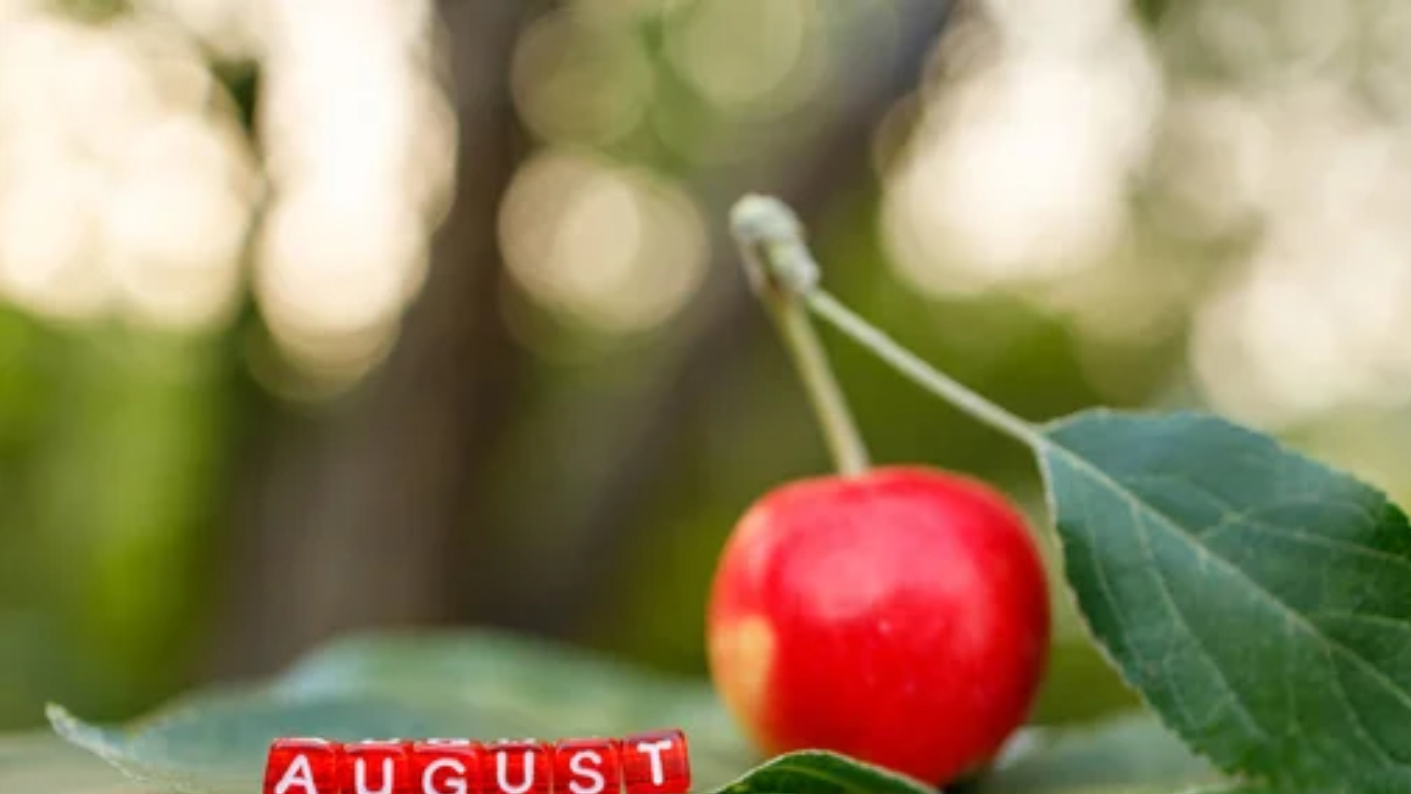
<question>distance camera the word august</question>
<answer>194 millimetres</answer>
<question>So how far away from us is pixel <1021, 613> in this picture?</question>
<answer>238 millimetres</answer>
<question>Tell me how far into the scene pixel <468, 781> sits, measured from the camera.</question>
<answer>194 millimetres</answer>
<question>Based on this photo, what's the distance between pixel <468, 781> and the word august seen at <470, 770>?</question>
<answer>1 millimetre</answer>
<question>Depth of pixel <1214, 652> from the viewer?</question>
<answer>221 millimetres</answer>
